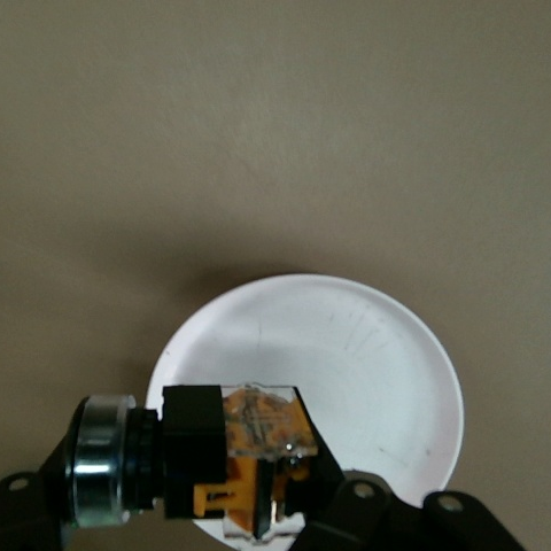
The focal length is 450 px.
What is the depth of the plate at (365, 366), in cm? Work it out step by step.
Real size ~ 16.8 cm
Edge pixels: (188, 320), (464, 423)
Apparent size = sqrt((464 - 188)**2 + (423 - 320)**2) = 295 px
Depth = focal length * real size / apparent size = 450 * 16.8 / 295 = 25.6 cm
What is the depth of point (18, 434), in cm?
29.3
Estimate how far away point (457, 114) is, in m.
0.239
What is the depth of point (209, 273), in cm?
26.4
